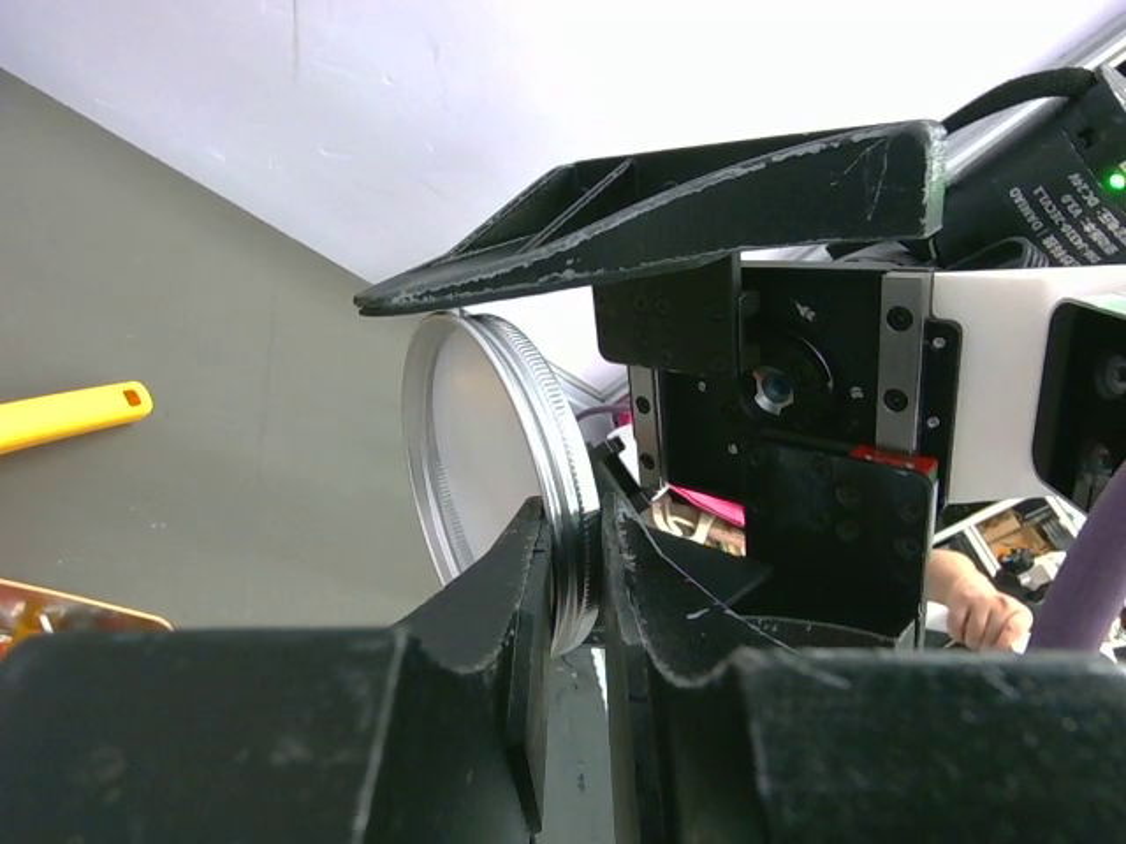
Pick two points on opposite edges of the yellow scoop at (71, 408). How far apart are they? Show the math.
Physical size: about 2.3 cm
Opposite edges: (68, 393), (78, 434)
Apparent size = sqrt((78 - 68)^2 + (434 - 393)^2) = 42 px
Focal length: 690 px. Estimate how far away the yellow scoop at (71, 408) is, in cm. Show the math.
Depth = focal length * physical size / apparent size = 690 * 2.3 / 42 = 37.8 cm
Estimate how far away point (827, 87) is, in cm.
69.0
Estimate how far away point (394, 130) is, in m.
0.64
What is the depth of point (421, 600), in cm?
52.8
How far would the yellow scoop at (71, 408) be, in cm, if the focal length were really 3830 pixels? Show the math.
Depth = focal length * physical size / apparent size = 3830 * 2.3 / 42 = 209.7 cm
